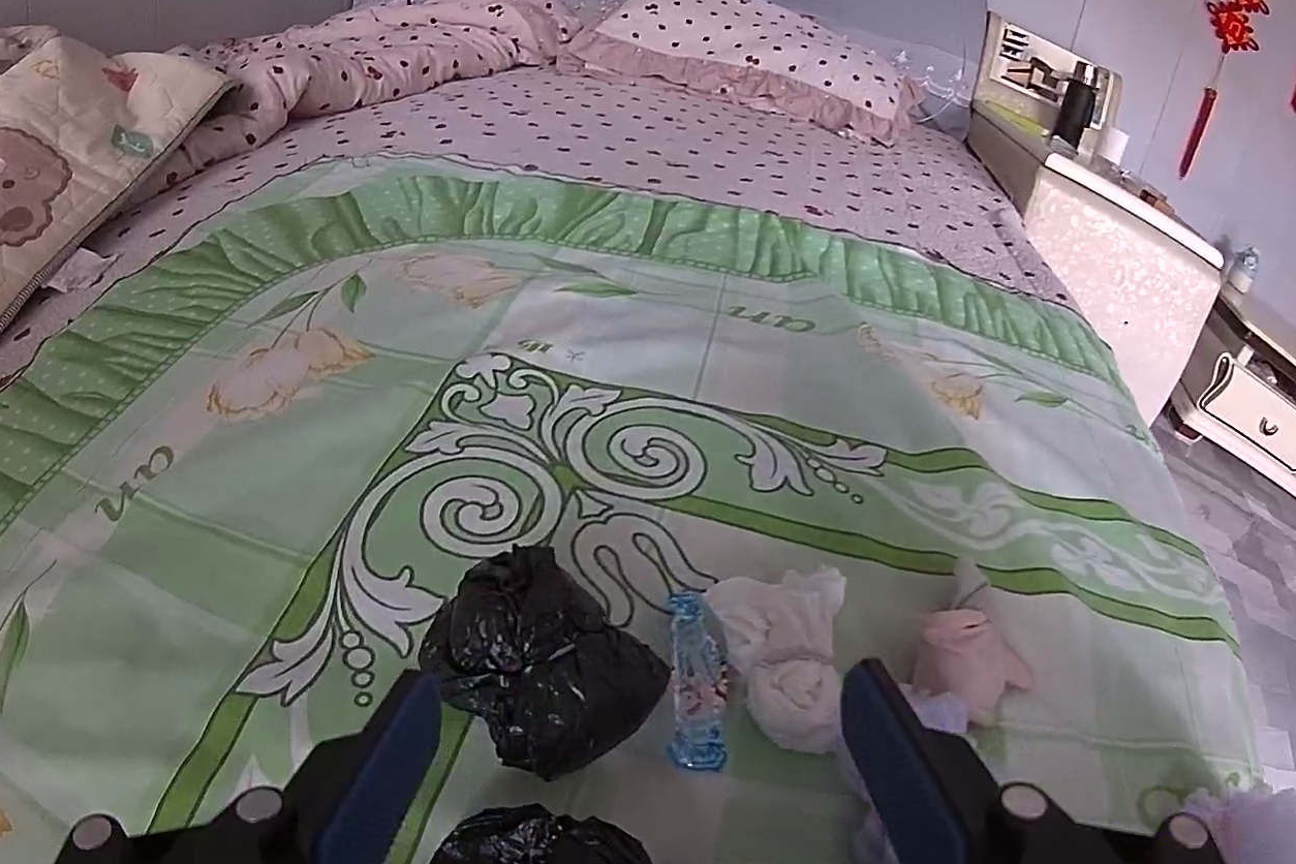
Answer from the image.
line length the white nightstand @ x=1141, y=275 to the green bedspread @ x=171, y=564: 1365 millimetres
true width of the black plastic bag @ x=526, y=653: 76 millimetres
greater camera distance (the black plastic bag @ x=526, y=653, the green bedspread @ x=171, y=564): the green bedspread
